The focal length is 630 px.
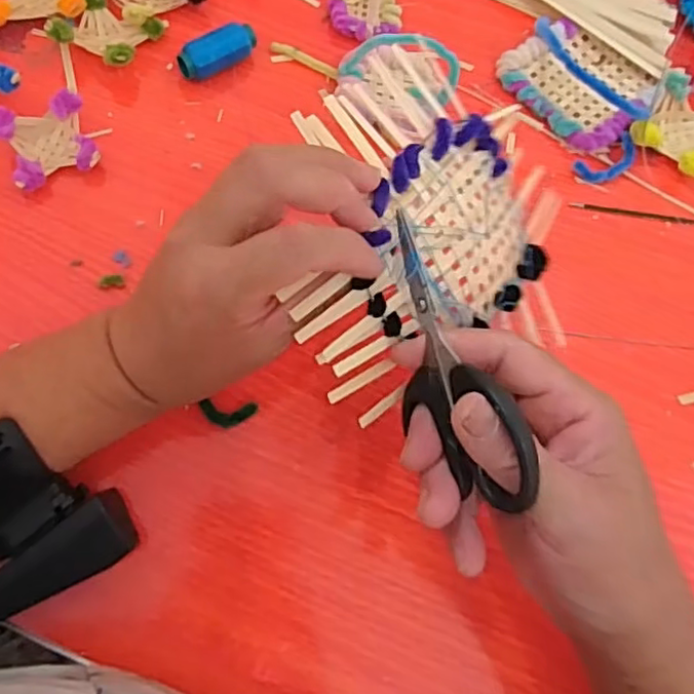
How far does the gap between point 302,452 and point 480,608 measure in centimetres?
10.9

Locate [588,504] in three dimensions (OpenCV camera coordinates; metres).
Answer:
(0.080, 0.049, 0.254)

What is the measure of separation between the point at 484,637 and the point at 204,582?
0.14m

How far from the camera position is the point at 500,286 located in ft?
1.02

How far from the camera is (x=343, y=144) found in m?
0.27

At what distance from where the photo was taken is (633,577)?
0.26 meters

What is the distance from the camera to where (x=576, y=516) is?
25.3cm

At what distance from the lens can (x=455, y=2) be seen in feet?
1.49

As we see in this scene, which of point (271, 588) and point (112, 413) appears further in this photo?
point (271, 588)

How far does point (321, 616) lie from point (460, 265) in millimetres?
182

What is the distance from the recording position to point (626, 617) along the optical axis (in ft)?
0.85

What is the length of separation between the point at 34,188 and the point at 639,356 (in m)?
0.37

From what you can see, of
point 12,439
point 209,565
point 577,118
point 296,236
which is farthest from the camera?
point 577,118

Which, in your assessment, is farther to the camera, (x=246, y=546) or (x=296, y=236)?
(x=246, y=546)

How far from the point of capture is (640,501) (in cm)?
26.2

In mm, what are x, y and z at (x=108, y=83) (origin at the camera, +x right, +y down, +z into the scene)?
(-168, -184, 395)

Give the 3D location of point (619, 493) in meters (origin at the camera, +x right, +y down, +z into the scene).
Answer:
(0.092, 0.046, 0.259)

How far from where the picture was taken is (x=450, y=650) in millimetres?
351

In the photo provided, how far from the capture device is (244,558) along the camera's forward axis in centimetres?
33.7

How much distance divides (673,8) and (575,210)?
7.97 inches

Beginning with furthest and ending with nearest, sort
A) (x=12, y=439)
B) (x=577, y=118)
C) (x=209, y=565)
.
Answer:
(x=577, y=118), (x=209, y=565), (x=12, y=439)

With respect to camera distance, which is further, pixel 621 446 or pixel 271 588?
pixel 271 588

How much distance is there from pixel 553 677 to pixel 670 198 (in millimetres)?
287
